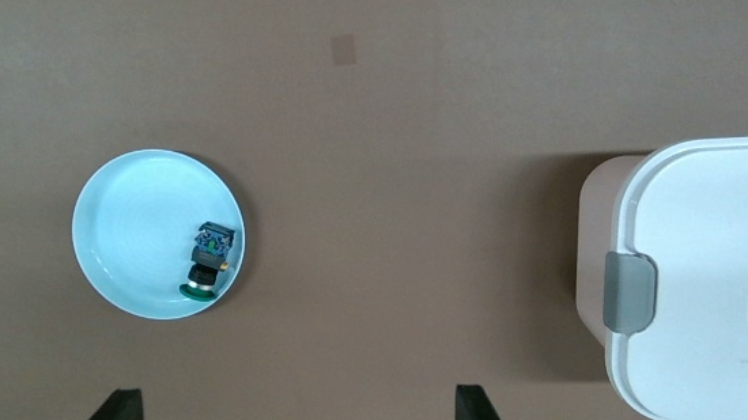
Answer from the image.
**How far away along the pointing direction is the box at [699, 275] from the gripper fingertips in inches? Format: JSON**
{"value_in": 9.6}

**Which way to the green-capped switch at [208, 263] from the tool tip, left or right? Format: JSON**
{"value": "left"}

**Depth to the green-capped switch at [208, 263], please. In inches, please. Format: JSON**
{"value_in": 21.4}

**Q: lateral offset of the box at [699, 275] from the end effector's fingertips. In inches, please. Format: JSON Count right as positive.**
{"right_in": 11.6}

